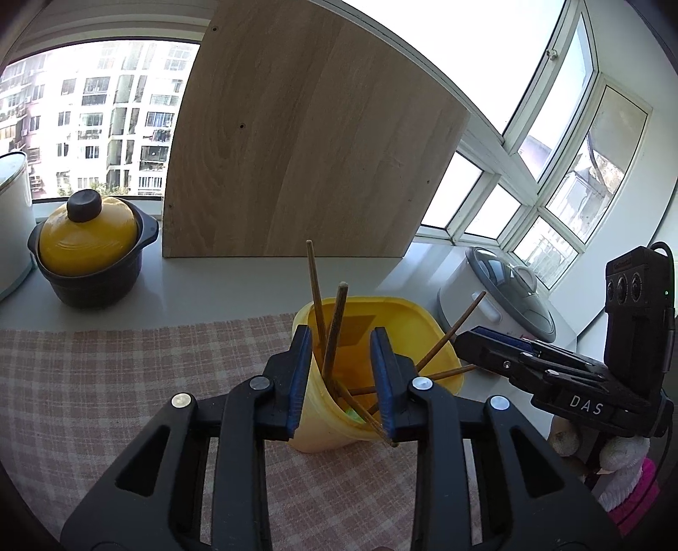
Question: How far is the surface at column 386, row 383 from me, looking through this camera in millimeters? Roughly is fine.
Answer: Close to 83 mm.

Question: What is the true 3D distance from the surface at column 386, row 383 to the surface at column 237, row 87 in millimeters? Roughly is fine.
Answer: ~342 mm

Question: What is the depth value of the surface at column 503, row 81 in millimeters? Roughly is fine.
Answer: Roughly 565 mm.

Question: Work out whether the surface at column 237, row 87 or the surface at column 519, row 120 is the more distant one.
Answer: It would be the surface at column 519, row 120.

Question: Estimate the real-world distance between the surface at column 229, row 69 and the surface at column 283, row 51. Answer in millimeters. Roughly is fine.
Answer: It's about 73 mm.

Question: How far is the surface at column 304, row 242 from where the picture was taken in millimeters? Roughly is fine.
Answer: Approximately 468 mm.

